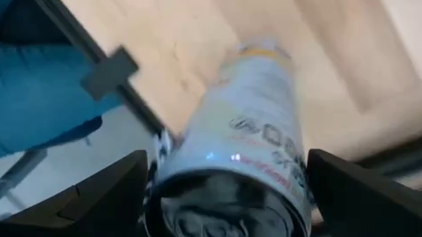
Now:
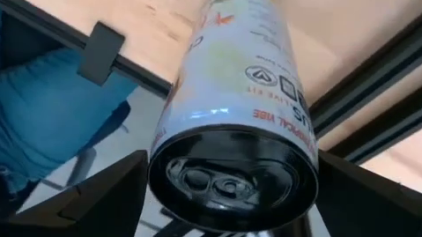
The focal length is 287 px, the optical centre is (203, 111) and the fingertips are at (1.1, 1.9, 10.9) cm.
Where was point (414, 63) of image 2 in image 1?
[388, 179]
